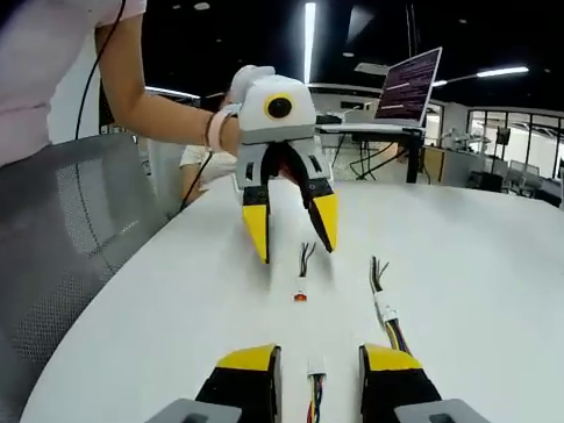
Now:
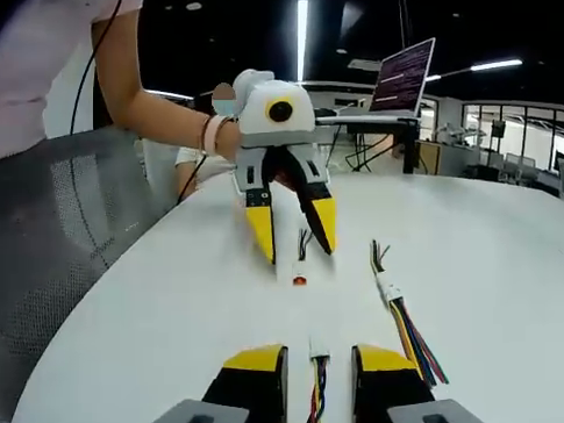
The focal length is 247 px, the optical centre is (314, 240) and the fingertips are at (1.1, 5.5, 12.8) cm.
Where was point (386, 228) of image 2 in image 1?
[387, 239]
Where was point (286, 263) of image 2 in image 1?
[286, 277]
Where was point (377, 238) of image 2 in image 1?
[377, 255]
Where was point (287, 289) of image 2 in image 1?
[287, 305]
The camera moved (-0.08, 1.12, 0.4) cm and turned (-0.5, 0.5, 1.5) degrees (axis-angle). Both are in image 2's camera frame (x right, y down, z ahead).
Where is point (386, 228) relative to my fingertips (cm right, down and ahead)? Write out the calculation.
Match in image 1: (387, 239)
Lens distortion: small
Without the rotation = (387, 239) rotated by (0.5, -0.5, -1.5) degrees = (385, 235)
Shift in y = 235 - 228 = 7 px, too small to triangulate
Estimated depth: about 28.1 cm
Right of the camera: about 8.5 cm
Down from the camera: about -1.5 cm
Offset = (right, down, depth) - fingertips = (8.5, -1.5, 28.1) - (1.1, 5.5, 12.8) = (7.4, -7.0, 15.3) cm
Between the fingers? no
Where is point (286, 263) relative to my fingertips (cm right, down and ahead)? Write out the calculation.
Match in image 1: (286, 277)
Lens distortion: small
Without the rotation = (286, 277) rotated by (0.5, -0.5, -1.5) degrees = (285, 276)
Shift in y = 276 - 263 = 13 px
Pixels from centre = 276 - 240 = 36 px
Depth = (focal length * move down - pixels from centre * move ahead) / shift = (247 * 1.12 - 36 * 0.4) / 13 = (276.64 - 14.4) / 13 = 262.24 / 13 = 20.2 cm
Right of the camera = (x - centre x) * depth / focal length = (286 - 314) * 20.2 / 247 = -2.3 cm
Down from the camera = (y - centre y) * depth / focal length = (263 - 240) * 20.2 / 247 = 1.9 cm
Offset = (right, down, depth) - fingertips = (-2.3, 1.9, 20.2) - (1.1, 5.5, 12.8) = (-3.4, -3.6, 7.4) cm
Between the fingers? no
